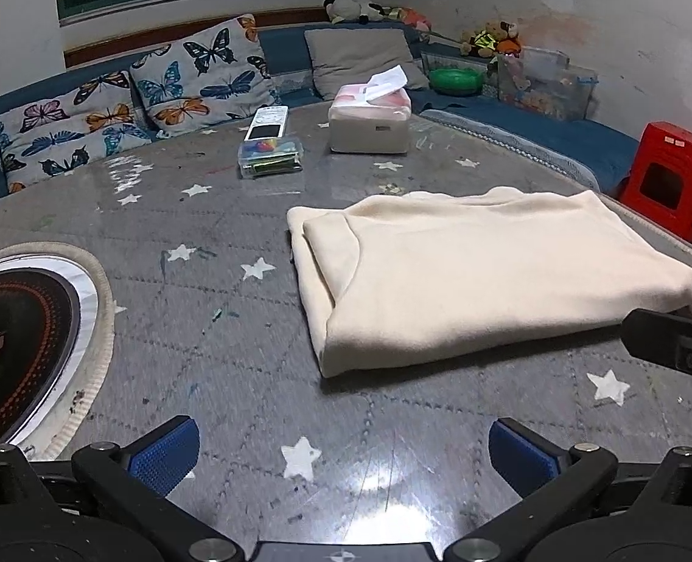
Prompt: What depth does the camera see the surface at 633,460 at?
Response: Approximately 17.2 cm.

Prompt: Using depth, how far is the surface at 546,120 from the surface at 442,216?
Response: Straight line: 175.0 cm.

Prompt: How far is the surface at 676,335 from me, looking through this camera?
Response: About 12.6 cm from the camera.

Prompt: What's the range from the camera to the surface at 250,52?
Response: About 185.3 cm.

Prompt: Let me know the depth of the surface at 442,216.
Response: 32.3 cm or so.

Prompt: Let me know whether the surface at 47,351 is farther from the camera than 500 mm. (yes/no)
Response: no

